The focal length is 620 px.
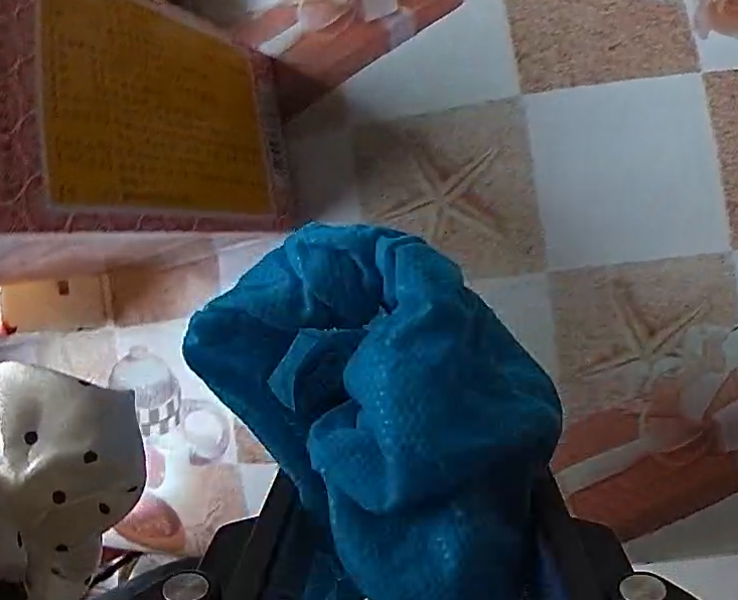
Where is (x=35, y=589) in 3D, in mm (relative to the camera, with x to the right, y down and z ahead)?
(-72, 60, 107)

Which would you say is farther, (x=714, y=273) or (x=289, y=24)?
(x=289, y=24)

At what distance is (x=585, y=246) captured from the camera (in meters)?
0.204

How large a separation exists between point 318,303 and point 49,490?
6.0 cm

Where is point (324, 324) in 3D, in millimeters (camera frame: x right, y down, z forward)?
(-7, 4, 100)

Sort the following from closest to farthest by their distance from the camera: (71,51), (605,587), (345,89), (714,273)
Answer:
(605,587) < (71,51) < (714,273) < (345,89)

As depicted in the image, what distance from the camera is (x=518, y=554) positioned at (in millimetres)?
89

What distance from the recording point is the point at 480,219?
21.7 cm

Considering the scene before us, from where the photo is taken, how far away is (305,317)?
0.100 metres

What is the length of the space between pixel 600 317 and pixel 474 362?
0.416 feet

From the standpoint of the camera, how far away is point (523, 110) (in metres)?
0.209

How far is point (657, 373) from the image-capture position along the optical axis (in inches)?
7.69

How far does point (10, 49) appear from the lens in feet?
0.376

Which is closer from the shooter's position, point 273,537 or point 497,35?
point 273,537

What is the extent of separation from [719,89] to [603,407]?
12.0 cm

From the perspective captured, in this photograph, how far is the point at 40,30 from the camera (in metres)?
0.124

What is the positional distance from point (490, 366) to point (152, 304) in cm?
21.1

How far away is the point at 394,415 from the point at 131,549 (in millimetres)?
271

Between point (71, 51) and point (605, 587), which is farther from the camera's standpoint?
point (71, 51)

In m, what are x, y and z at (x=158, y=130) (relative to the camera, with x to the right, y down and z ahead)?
(-0.060, -0.048, 0.165)

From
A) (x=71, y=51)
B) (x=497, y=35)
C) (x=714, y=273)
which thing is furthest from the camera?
(x=497, y=35)

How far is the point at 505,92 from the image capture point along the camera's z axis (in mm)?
210

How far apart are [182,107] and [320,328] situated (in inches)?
4.39
